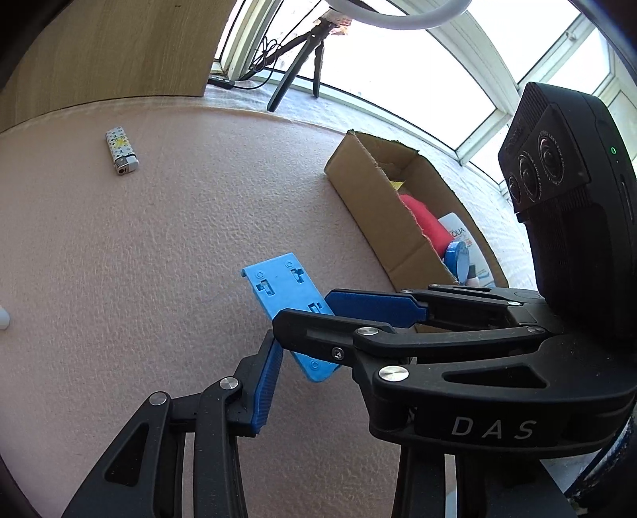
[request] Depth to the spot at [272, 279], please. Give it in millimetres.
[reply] about 141 millimetres
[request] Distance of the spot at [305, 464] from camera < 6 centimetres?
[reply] no
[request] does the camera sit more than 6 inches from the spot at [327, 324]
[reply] no
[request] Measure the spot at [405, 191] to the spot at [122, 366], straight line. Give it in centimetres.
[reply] about 40.6 centimetres
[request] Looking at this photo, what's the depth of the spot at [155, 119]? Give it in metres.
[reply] about 0.208 metres
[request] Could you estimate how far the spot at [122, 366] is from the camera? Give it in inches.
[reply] about 4.1 inches
